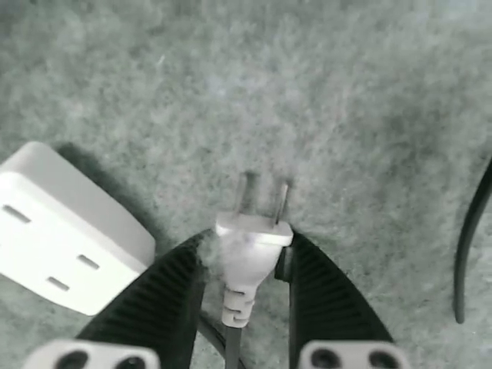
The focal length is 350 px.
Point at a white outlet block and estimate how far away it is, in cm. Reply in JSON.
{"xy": [65, 231], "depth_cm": 9.2}
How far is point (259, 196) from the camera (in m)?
0.114
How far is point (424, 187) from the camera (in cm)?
11.6
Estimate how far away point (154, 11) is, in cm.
9.0
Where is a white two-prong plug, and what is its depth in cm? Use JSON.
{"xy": [248, 257], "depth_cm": 11.2}
